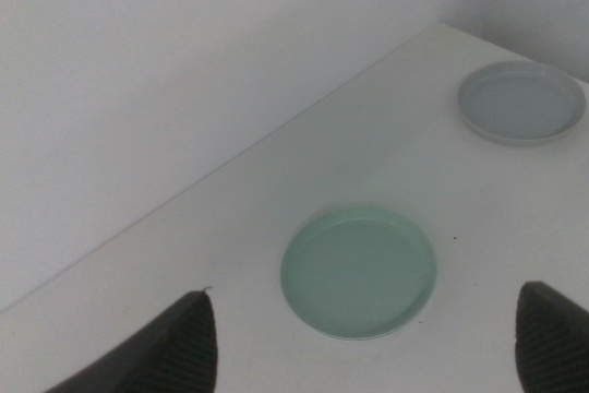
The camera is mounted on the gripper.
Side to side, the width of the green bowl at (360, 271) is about 7 in.
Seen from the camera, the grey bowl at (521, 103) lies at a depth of 29 in.
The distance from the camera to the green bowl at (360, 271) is 24 in.
